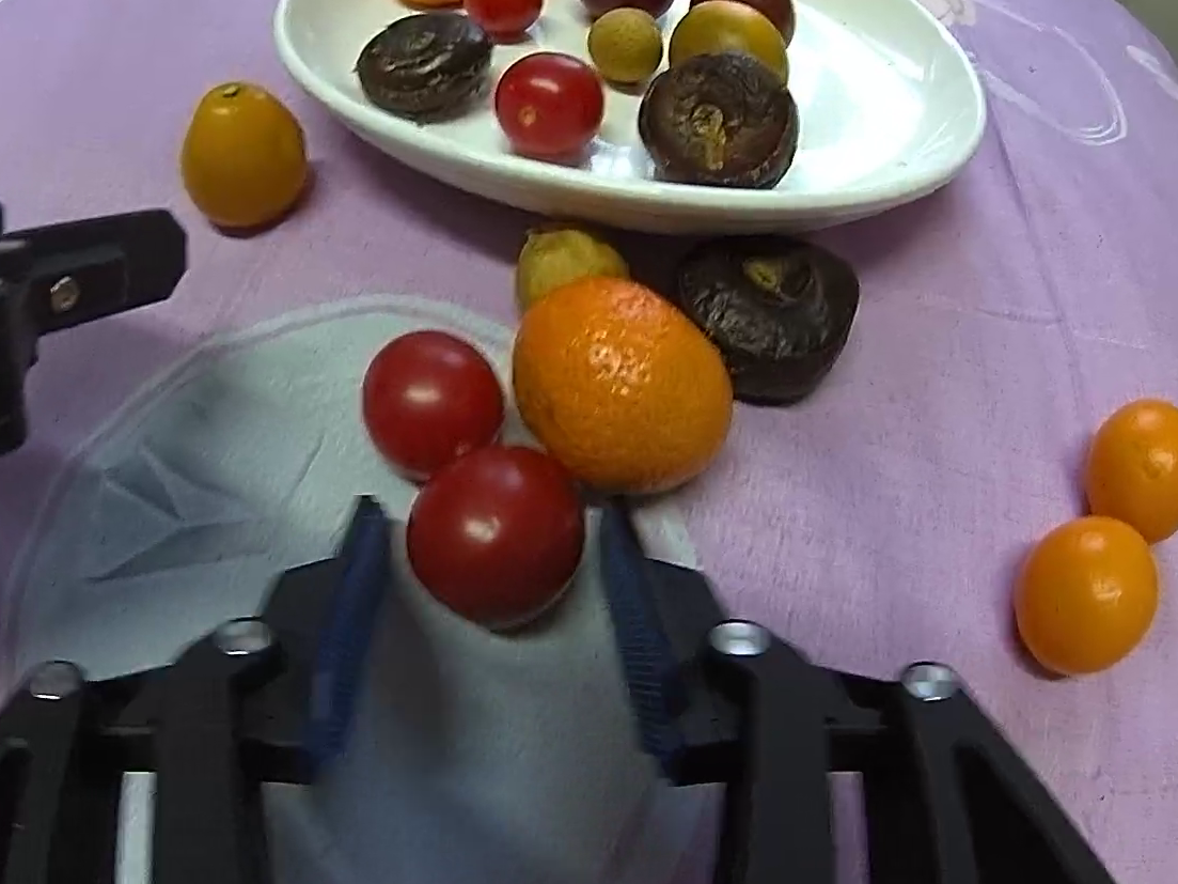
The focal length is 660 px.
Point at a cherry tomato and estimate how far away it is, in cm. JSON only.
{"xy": [497, 537], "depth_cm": 10.2}
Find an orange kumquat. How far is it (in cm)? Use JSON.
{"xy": [242, 157], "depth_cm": 16.1}
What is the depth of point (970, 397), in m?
0.139
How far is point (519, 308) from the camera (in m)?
0.150
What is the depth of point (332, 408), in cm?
14.6
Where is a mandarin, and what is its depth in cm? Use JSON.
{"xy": [625, 385], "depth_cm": 10.9}
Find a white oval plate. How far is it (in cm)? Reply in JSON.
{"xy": [876, 91], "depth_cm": 20.6}
